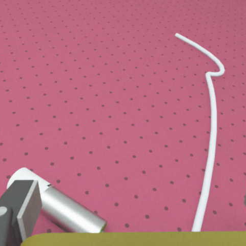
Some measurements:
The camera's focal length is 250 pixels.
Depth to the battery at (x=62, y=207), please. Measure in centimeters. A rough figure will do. 15 centimeters.
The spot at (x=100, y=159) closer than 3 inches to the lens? No.
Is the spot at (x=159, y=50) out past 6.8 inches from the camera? Yes.
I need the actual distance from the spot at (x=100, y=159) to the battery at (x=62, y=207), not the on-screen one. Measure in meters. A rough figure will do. 0.06 meters.
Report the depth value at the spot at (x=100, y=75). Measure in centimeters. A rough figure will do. 27 centimeters.
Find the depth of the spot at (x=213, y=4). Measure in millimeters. 468 millimeters.
